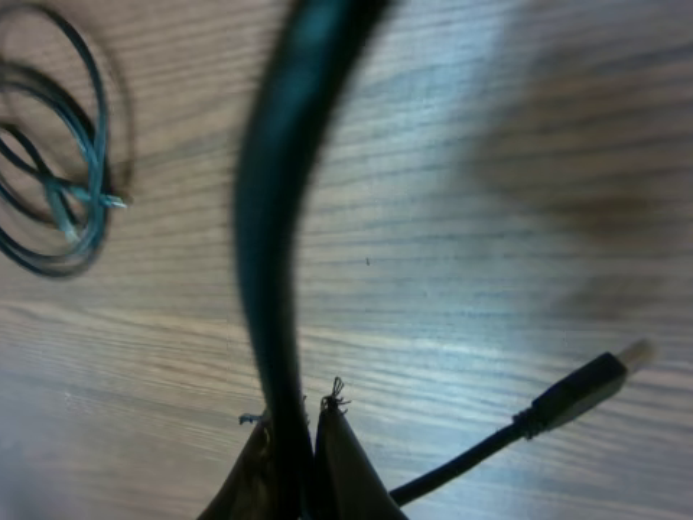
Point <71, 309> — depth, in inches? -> It's about 12in away.
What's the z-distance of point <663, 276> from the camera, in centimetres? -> Roughly 18cm.
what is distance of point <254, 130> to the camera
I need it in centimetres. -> Roughly 20cm from the viewpoint.
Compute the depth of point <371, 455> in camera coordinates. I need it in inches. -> 10in or so.
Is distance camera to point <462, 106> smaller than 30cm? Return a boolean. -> True
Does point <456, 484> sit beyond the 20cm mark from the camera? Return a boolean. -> True
